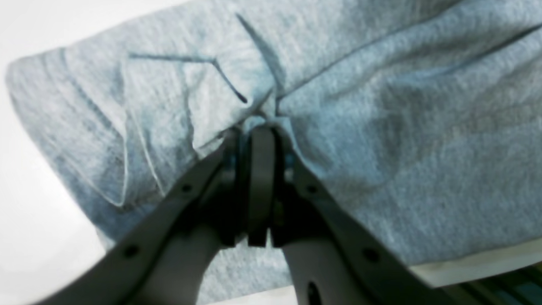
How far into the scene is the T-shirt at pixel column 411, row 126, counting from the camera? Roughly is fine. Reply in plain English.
Measured from the camera, the T-shirt at pixel column 411, row 126 is 15 cm away.

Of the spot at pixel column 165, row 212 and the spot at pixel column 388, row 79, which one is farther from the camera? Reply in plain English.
Comparing how far the spot at pixel column 388, row 79 and the spot at pixel column 165, row 212 are from the camera, the farther is the spot at pixel column 388, row 79.

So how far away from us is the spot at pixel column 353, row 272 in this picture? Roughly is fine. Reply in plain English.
The distance between the lens and the spot at pixel column 353, row 272 is 6 cm.

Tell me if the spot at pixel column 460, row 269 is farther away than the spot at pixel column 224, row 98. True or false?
true

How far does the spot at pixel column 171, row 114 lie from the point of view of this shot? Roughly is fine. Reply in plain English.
From the lens, the spot at pixel column 171, row 114 is about 13 cm away.

